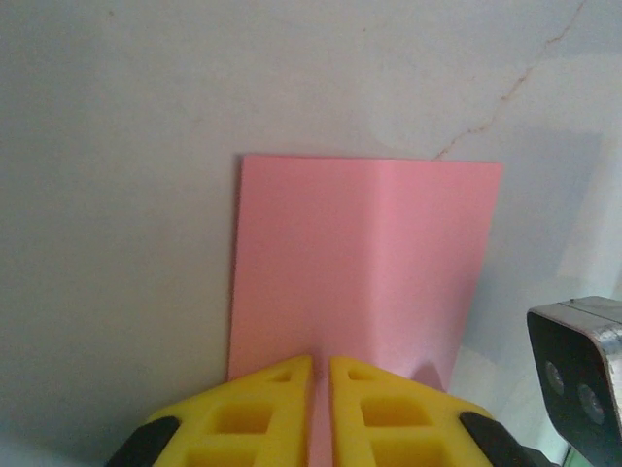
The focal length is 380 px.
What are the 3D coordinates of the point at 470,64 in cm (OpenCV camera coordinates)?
(4.2, -4.4, 9.9)

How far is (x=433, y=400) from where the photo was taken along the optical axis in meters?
0.068

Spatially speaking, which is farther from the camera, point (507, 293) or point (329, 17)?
point (507, 293)

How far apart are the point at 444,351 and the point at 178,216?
0.115 m

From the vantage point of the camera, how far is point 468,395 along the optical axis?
16.9 centimetres

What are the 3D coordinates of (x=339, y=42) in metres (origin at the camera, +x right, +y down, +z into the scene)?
(0.005, -0.036, 0.071)

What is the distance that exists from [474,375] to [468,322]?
0.036 meters

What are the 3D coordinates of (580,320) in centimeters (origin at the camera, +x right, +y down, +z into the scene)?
(7.4, 2.4, 10.4)

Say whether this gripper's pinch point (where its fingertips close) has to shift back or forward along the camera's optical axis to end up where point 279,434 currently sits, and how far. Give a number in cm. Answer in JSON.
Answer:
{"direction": "back", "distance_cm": 3.5}

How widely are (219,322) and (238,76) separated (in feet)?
0.145

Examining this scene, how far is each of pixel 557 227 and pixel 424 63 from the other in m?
0.132

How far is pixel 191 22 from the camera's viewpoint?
54 mm

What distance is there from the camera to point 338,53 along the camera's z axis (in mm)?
72

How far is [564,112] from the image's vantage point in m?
0.146

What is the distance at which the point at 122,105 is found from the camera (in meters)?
0.052

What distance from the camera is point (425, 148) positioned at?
9.7cm

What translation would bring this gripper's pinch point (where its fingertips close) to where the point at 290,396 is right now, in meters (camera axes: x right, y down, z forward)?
(-0.006, -0.005, -0.023)

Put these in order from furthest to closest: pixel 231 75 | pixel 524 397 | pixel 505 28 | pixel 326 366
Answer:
pixel 524 397, pixel 505 28, pixel 326 366, pixel 231 75

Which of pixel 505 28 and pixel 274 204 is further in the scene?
pixel 505 28

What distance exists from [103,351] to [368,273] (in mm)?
61

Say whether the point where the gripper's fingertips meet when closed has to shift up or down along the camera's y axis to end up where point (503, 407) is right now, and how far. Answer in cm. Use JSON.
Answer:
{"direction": "down", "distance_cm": 6.1}

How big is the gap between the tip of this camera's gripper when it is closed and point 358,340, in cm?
1.6

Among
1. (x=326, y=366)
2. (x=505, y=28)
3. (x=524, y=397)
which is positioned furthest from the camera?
(x=524, y=397)

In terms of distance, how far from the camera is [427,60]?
88 mm

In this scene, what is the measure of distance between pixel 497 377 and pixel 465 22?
0.162m

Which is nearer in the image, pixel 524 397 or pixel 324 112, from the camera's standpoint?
pixel 324 112

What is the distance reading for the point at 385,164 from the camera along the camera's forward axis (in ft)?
0.293
